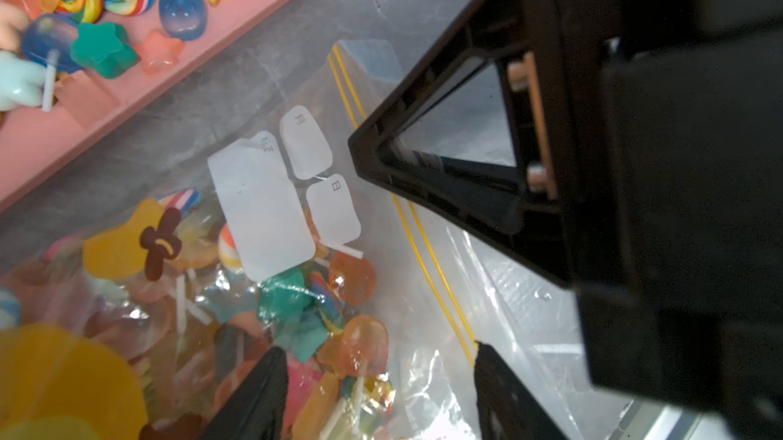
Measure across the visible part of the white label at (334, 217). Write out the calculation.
Real size ~ 2.7 cm
Edges: (323, 180), (343, 243)
Size in pixels = sqrt((343 - 323)**2 + (243 - 180)**2) = 66 px
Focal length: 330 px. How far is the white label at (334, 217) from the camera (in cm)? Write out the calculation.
Depth = focal length * real size / size in pixels = 330 * 2.7 / 66 = 13.5 cm
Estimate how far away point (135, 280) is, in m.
0.115
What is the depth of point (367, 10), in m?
0.180
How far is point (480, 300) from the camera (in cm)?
16.2
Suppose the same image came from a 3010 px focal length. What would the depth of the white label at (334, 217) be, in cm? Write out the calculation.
Depth = focal length * real size / size in pixels = 3010 * 2.7 / 66 = 123.1 cm
